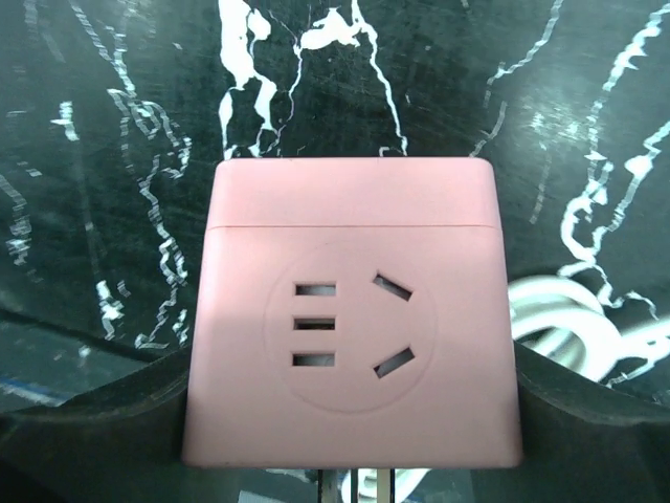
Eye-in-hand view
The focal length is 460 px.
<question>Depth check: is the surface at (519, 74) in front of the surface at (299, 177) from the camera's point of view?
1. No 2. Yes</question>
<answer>1. No</answer>
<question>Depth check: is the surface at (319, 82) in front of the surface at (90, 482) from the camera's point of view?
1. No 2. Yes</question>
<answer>1. No</answer>
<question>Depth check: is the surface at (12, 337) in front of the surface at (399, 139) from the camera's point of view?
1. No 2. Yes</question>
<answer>1. No</answer>
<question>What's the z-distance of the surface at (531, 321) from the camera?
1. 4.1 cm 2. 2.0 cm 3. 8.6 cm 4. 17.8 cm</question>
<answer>4. 17.8 cm</answer>
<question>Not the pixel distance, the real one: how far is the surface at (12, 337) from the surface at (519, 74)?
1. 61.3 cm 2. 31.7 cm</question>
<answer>2. 31.7 cm</answer>
